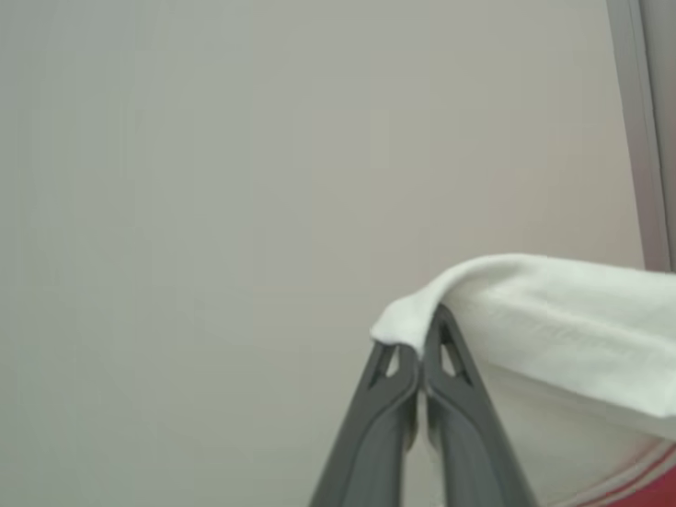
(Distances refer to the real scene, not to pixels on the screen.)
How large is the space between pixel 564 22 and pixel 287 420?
0.417 meters

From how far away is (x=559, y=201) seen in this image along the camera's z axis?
1.224 ft

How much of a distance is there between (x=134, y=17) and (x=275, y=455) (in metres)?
0.368

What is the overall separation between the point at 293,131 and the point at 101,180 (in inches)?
5.63

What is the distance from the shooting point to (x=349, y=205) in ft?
1.247

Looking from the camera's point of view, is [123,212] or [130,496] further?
[130,496]

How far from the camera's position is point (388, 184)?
0.377m

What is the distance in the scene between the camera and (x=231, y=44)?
0.344 meters

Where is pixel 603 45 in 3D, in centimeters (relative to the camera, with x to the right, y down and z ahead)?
(21.7, -17.4, 34.3)

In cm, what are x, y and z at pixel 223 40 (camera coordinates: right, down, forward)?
(-7.7, -14.7, 34.1)

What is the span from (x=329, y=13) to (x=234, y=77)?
8.2 centimetres

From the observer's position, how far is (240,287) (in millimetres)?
394

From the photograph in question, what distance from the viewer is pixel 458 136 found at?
1.207 ft

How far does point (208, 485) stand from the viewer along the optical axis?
1.436 feet

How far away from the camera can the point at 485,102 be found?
0.361 meters

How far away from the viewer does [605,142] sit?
35.9cm

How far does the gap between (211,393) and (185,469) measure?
8.3 cm

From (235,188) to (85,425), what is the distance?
0.800 feet

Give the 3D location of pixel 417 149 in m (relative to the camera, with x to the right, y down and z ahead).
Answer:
(0.066, -0.085, 0.370)

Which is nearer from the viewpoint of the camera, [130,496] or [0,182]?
[0,182]
